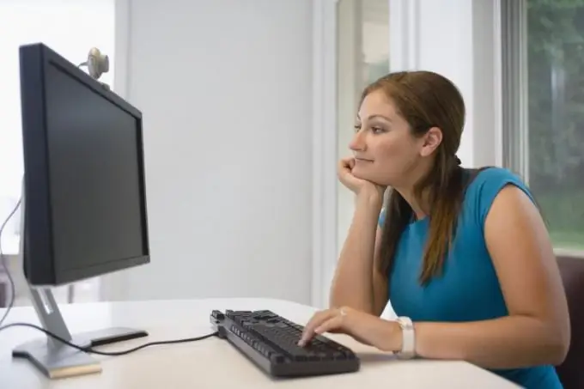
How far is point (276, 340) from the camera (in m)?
0.826
